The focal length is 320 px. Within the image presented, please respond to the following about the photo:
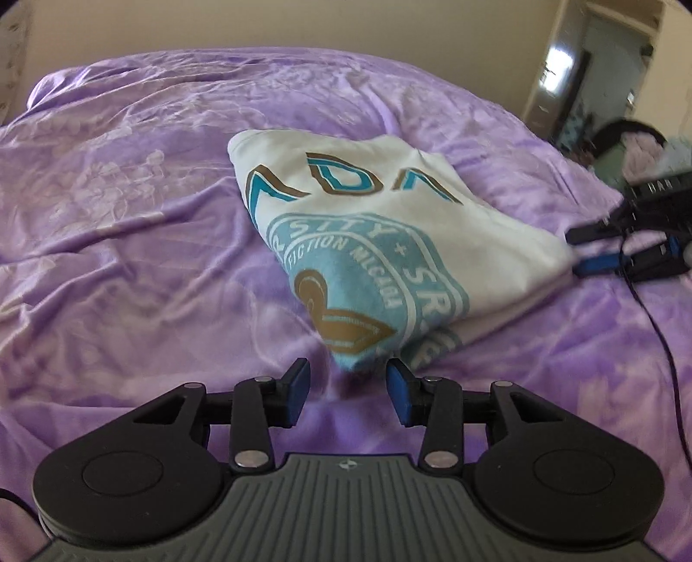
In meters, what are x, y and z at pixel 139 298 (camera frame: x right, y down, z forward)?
(-0.125, 0.006, 0.165)

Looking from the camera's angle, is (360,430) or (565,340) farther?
(565,340)

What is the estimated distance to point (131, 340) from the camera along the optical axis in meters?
0.14

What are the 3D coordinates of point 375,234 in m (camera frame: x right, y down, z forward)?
(0.016, -0.030, 0.177)

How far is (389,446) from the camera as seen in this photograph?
134 mm

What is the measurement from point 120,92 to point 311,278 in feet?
1.80

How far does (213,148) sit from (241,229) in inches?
6.02

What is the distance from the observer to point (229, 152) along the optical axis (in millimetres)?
323

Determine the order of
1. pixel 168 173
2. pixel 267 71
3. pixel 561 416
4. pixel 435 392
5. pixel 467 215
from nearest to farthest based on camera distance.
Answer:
1. pixel 561 416
2. pixel 435 392
3. pixel 467 215
4. pixel 168 173
5. pixel 267 71

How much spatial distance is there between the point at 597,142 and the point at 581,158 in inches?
111.36

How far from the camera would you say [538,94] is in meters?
2.04

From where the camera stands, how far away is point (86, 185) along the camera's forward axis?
238 mm

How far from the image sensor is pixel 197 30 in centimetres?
115.5

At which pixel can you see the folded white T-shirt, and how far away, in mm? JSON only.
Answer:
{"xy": [379, 241], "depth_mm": 174}

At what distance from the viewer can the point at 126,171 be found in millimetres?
266

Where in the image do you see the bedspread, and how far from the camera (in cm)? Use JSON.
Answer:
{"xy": [130, 224], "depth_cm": 21.5}

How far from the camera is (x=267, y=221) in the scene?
0.23 m

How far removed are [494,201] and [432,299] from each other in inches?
10.13

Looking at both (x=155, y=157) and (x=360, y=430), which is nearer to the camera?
(x=360, y=430)
